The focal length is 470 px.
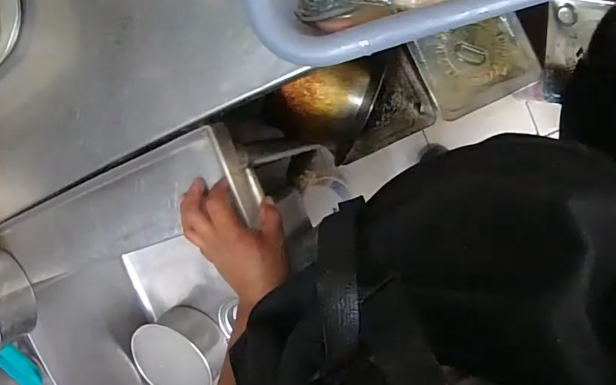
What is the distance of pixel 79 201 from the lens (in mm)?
604

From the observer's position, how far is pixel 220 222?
1.620 ft

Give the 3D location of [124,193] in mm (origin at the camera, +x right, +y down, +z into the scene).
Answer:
(-244, 11, 584)

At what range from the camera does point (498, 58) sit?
33.84 inches

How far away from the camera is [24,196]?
639 mm

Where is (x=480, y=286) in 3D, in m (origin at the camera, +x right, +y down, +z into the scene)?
(0.084, 0.050, 0.220)

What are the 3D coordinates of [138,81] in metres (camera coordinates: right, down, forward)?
(-0.212, -0.124, 0.534)

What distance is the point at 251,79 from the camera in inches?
19.13

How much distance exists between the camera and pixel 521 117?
46.28 inches

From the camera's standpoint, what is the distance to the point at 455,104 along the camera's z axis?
915 mm

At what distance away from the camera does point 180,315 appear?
1.007 metres

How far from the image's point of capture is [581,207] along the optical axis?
8.88 inches
